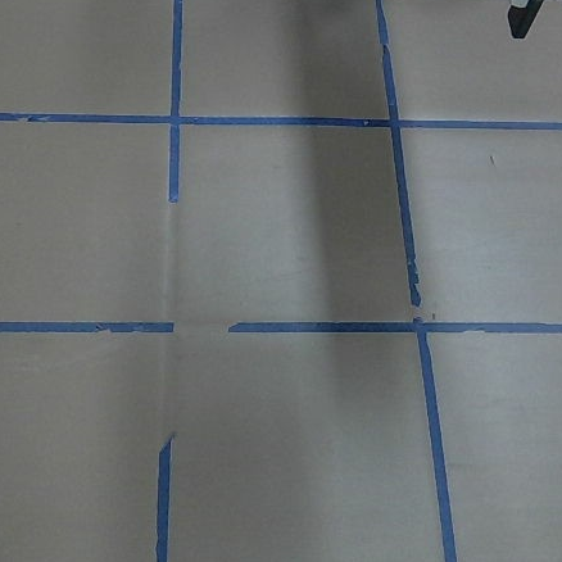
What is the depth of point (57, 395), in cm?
81.6
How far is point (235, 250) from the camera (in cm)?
89.7
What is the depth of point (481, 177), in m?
0.950
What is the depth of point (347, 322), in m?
0.864
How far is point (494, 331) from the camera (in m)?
0.866
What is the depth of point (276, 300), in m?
0.871
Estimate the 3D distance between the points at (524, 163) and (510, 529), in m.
0.381
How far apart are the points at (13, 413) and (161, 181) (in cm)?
27.6
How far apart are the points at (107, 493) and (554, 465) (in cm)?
40.0
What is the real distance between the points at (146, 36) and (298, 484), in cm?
52.3
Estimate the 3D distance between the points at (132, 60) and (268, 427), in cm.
43.7
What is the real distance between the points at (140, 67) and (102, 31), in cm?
7.2
